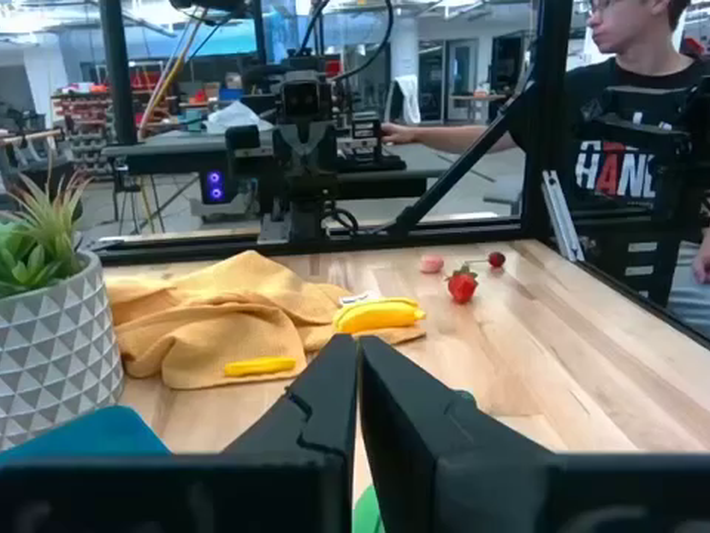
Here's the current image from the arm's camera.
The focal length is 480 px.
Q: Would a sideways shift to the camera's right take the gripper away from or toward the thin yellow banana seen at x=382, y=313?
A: Toward.
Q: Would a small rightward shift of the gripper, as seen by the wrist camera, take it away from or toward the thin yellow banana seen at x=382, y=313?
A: Toward.
